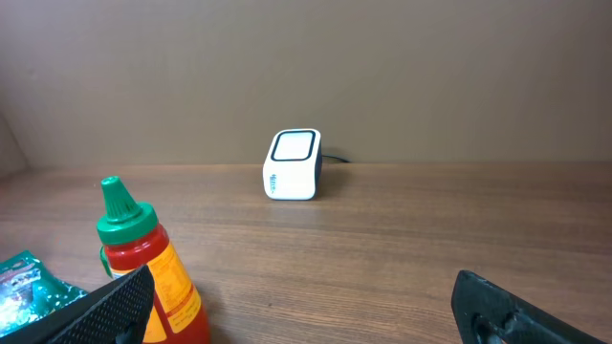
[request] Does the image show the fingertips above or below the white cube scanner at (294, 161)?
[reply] In the image, the fingertips are below the white cube scanner at (294, 161).
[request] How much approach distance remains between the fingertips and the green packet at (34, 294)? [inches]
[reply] Something like 7.4in.
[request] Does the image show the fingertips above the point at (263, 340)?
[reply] Yes.
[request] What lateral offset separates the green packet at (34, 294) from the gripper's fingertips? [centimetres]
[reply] Roughly 31.0cm to the left.
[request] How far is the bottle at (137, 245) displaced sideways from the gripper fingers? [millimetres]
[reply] Best guess: 119mm to the left.
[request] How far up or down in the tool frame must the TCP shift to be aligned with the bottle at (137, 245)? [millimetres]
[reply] Move the gripper 68mm down.
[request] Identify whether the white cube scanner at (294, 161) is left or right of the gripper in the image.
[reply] My answer: left.
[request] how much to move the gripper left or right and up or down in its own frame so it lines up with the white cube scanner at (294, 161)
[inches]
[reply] Go 0.7in to the left and 5.1in down.
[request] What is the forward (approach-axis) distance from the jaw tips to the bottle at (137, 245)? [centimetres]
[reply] Close to 10.5cm.
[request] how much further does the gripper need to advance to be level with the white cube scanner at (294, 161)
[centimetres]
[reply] 40.5cm from the fingertips.
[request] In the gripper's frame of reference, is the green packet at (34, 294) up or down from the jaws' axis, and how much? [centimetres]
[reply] You'd move 20.6cm down.
